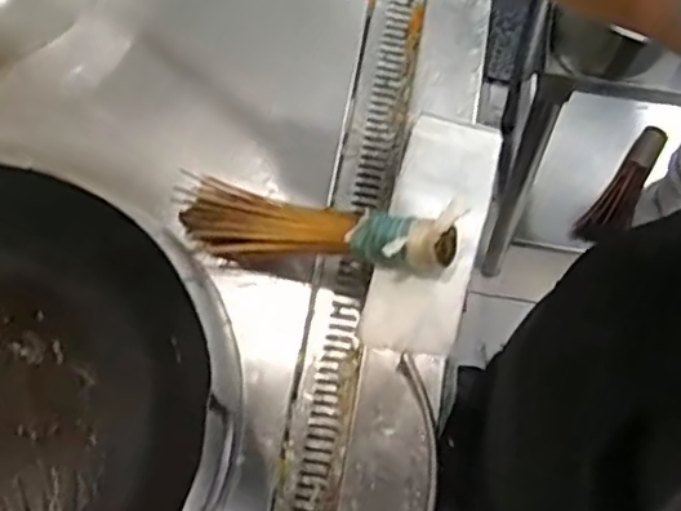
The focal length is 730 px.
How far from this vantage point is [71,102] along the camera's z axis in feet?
3.29

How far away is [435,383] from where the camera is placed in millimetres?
673

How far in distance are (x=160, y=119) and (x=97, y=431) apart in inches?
20.21

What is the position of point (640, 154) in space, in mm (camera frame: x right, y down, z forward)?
(530, -180, 1253)

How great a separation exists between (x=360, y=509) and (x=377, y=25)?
576 mm

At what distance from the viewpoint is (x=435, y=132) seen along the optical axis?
0.76 metres

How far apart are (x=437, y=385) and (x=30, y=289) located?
1.255ft

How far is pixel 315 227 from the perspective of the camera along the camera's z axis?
0.73 metres

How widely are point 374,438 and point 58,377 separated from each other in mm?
294

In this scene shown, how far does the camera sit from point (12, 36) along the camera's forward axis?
3.052 feet

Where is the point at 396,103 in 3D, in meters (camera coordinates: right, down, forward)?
(0.067, -0.178, 0.863)

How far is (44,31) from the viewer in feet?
3.08

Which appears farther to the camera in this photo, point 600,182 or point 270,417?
point 600,182

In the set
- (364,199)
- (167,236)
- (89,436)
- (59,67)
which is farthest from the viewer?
(59,67)

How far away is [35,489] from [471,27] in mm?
635

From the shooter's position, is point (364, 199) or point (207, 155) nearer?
point (364, 199)

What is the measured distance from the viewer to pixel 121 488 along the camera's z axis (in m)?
0.63

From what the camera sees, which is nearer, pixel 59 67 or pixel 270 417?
pixel 270 417

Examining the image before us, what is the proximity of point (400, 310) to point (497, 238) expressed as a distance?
87.0cm

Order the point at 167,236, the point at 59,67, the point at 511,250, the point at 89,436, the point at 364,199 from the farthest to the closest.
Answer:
the point at 511,250, the point at 59,67, the point at 364,199, the point at 167,236, the point at 89,436

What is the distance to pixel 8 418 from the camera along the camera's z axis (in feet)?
2.27

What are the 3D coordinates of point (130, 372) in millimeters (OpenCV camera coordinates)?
(-183, 103, 664)

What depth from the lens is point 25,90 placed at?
972 mm
